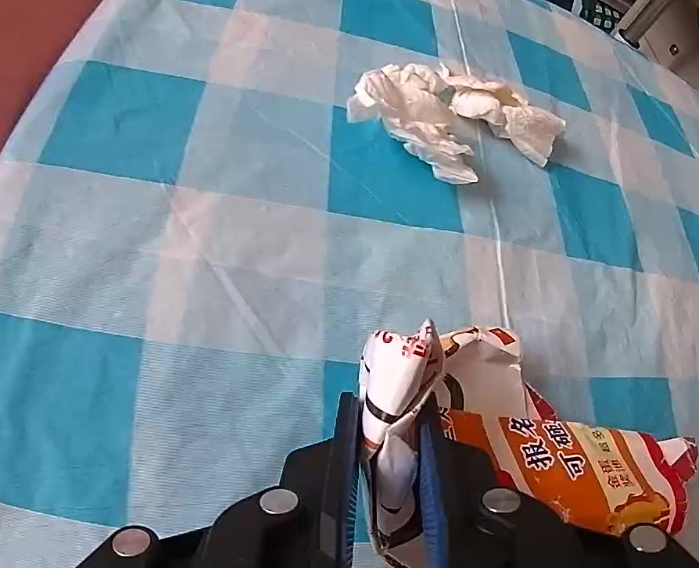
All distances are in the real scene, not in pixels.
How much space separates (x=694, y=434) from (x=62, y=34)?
35.7 cm

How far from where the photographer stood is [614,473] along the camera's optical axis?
115mm

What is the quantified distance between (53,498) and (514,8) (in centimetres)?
37.2

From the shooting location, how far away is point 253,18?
0.21 meters

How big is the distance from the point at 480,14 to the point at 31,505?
336 millimetres

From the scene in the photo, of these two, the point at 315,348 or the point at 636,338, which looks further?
the point at 636,338

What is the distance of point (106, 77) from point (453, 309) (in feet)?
0.55

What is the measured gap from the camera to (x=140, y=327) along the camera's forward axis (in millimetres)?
135

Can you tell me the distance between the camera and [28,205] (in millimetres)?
138

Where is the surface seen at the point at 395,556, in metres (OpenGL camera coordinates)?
(0.010, -0.064, -0.100)

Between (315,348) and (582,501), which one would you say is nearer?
(582,501)

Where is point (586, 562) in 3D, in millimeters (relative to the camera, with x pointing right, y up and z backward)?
(40, -48, -65)

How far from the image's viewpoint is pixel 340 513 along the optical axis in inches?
3.03

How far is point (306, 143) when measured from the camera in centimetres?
18.4

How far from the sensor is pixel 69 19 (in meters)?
0.18

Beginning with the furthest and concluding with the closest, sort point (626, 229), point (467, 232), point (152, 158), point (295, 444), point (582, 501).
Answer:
point (626, 229) > point (467, 232) > point (152, 158) > point (295, 444) > point (582, 501)

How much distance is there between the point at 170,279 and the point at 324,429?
6.6 cm

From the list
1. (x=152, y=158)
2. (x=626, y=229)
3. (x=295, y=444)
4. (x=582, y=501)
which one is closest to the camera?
(x=582, y=501)

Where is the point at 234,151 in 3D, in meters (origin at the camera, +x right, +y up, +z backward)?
(-0.043, 0.049, -0.172)

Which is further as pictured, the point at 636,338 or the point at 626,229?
the point at 626,229

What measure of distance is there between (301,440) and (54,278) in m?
0.09

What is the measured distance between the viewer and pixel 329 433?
0.14m

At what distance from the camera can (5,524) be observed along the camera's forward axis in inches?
3.81
